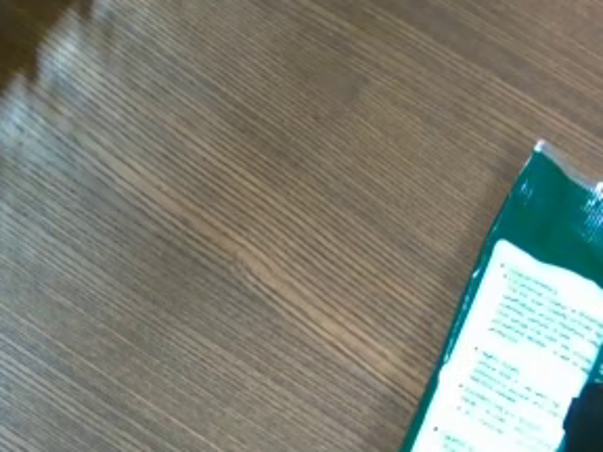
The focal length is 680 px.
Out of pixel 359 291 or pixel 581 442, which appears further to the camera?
pixel 359 291

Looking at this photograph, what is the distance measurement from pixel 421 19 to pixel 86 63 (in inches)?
5.79

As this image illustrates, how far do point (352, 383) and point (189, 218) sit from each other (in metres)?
0.09

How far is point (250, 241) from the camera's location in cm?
27.4

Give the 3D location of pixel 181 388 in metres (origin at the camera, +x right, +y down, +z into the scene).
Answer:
(-0.047, 0.062, 0.260)

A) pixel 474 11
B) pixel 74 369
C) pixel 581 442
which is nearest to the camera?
pixel 581 442

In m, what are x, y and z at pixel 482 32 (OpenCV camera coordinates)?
(0.079, -0.086, 0.308)

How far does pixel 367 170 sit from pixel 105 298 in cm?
11.8

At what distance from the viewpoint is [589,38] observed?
31.7 cm

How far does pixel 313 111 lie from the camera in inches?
11.30

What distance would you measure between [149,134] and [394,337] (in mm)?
128

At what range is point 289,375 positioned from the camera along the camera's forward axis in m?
0.27

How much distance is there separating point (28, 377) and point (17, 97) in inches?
4.41

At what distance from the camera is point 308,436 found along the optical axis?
266 millimetres

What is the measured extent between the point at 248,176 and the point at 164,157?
3.5 centimetres

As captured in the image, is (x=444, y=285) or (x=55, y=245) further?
(x=444, y=285)

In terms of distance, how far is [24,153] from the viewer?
0.859ft

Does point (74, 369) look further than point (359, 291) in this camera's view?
No

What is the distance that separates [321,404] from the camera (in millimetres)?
269

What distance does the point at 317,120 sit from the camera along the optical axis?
28.7 cm

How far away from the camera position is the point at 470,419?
265 millimetres

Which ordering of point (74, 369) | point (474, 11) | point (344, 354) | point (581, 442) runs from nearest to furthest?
point (581, 442), point (74, 369), point (344, 354), point (474, 11)

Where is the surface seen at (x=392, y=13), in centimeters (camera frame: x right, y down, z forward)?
(3.9, -9.4, 30.1)
